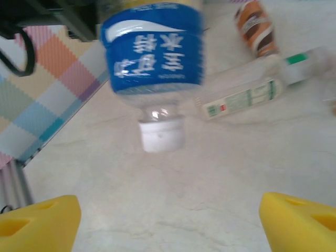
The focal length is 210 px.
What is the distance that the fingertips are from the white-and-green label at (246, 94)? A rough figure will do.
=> approximately 26 centimeters
